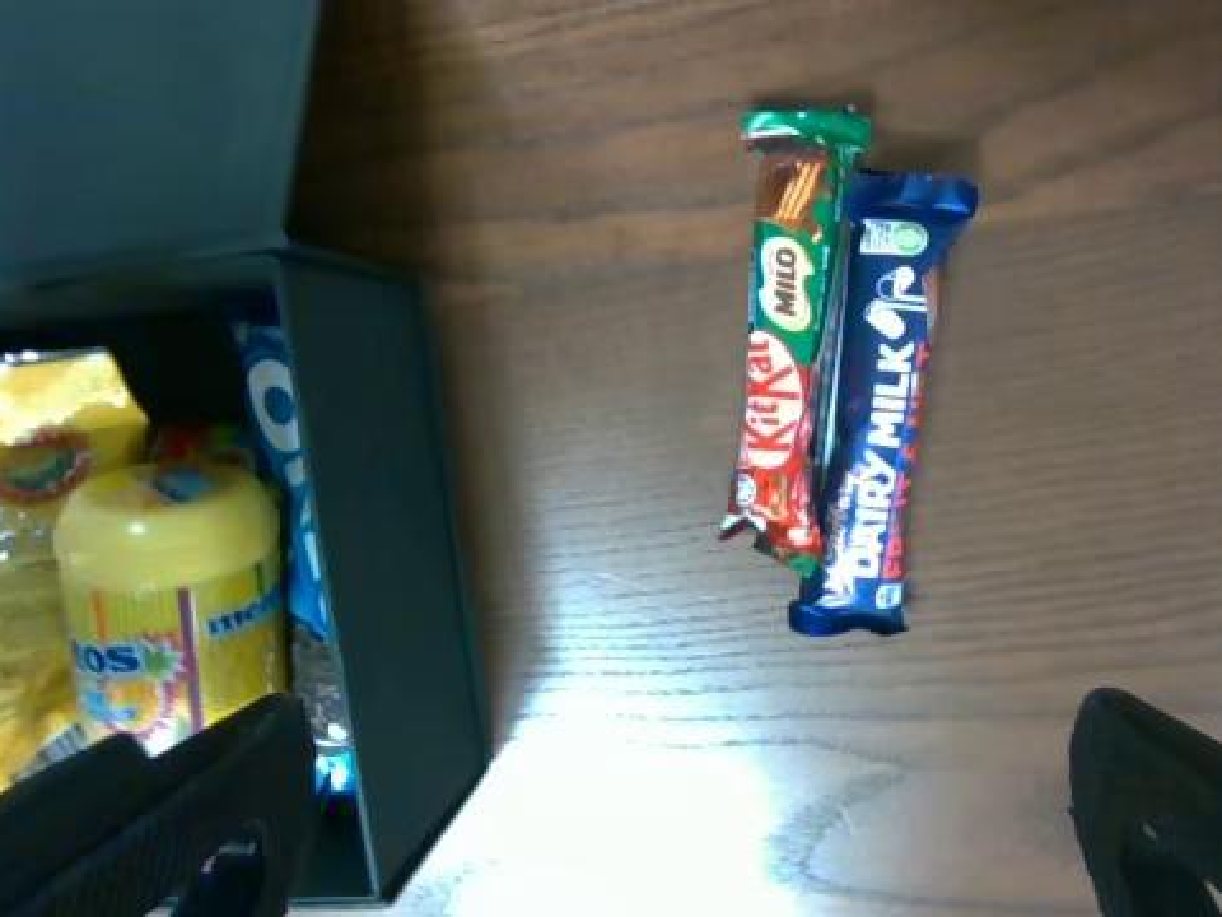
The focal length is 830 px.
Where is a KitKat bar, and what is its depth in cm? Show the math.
Location: (808, 141)
Endpoints: (784, 558), (807, 110)
Apparent size = √((807 - 784)² + (558 - 110)²) = 449 px
True size ≈ 13.6 cm
Depth = focal length × true size / apparent size = 830 × 13.6 / 449 = 25.1 cm
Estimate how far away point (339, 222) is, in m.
0.29
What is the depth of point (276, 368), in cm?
25.4
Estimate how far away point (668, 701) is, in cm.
29.4
